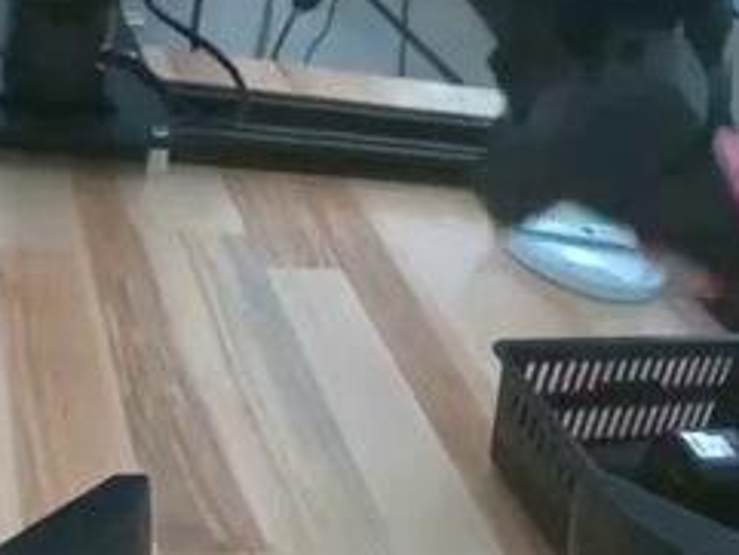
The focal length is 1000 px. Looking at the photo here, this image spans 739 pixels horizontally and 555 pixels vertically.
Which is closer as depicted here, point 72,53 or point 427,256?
point 72,53

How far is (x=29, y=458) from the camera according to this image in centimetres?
34.4

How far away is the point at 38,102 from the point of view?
1.732 feet

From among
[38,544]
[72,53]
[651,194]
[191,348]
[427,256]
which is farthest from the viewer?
[427,256]

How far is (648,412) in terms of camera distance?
0.45 meters

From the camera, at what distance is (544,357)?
0.41 m

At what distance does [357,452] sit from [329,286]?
0.12 meters

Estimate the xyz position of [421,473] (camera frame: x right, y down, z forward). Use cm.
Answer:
(2.0, 7.9, 40.3)

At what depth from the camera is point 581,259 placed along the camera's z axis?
0.59m

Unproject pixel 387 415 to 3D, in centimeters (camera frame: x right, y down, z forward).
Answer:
(0.7, 5.9, 42.9)

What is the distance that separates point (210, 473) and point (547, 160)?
181 millimetres

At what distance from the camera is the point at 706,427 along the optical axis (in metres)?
0.47

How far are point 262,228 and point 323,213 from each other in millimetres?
48

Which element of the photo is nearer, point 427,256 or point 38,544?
point 38,544

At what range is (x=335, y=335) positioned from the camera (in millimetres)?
470

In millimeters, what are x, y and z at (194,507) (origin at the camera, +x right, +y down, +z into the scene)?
(-63, 83, 350)

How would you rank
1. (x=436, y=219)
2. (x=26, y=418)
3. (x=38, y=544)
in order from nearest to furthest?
1. (x=38, y=544)
2. (x=26, y=418)
3. (x=436, y=219)

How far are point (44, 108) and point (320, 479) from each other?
0.27 metres

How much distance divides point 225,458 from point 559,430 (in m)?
0.12

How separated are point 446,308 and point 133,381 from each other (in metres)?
0.18

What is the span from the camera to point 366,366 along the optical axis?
0.46 metres

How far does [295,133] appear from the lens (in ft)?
2.02

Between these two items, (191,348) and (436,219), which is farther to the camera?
(436,219)
